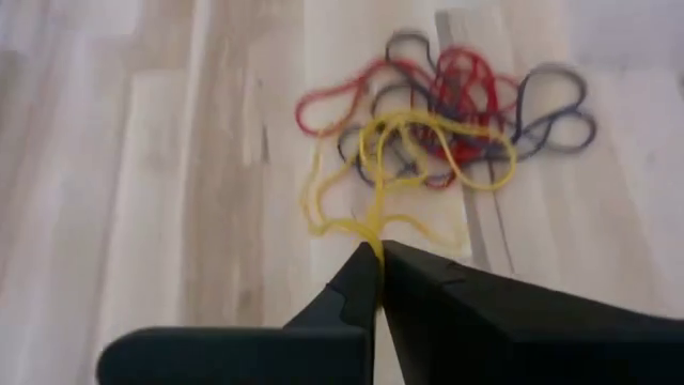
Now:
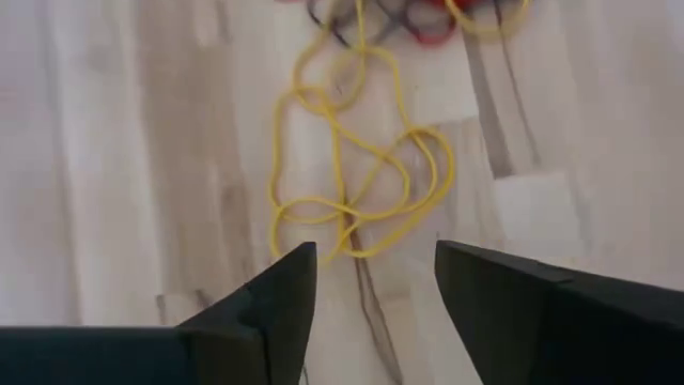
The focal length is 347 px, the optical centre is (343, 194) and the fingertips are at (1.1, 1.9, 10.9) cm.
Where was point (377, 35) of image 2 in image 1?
[393, 177]
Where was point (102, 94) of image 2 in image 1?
[154, 192]
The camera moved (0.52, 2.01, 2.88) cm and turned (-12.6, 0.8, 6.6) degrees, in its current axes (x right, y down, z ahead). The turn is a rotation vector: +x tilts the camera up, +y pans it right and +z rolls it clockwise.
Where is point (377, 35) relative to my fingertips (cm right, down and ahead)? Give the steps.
In image 1: (393, 177)
Lens distortion: small
Corrected for the turn = (393, 177) rotated by (12.6, -0.8, -6.6) degrees = (383, 93)
Disparity in y = 93 - 35 = 58 px
Pixels from centre = 93 - 194 = -101 px
Depth = (focal length · move down - pixels from centre · move ahead) / disparity = (347 · 2.01 - (-101) · 2.88) / 58 = (697.47 - (-290.88)) / 58 = 988.35 / 58 = 17.0 cm
Right of the camera = (x - centre x) · depth / focal length = (377 - 343) · 17.0 / 347 = 1.7 cm
Down from the camera = (y - centre y) · depth / focal length = (35 - 194) · 17.0 / 347 = -7.8 cm
Offset = (right, down, depth) - fingertips = (1.7, -7.8, 17.0) - (1.1, 1.9, 10.9) = (0.6, -9.7, 6.1) cm
Would closing now pinch that exact spot? no
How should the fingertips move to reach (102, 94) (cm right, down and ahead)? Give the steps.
In image 1: (154, 192)
Lens distortion: small
Corrected for the turn = (154, 192) rotated by (12.6, -0.8, -6.6) degrees = (141, 137)
Disparity in y = 137 - 94 = 43 px
Pixels from centre = 137 - 194 = -57 px
Depth = (focal length · move down - pixels from centre · move ahead) / disparity = (347 · 2.01 - (-57) · 2.88) / 43 = (697.47 - (-164.16)) / 43 = 861.63 / 43 = 20.0 cm
Right of the camera ≈ -14.1 cm
Down from the camera ≈ -5.8 cm
Offset = (right, down, depth) - fingertips = (-14.1, -5.8, 20.0) - (1.1, 1.9, 10.9) = (-15.2, -7.7, 9.1) cm
Would closing now pinch that exact spot? no
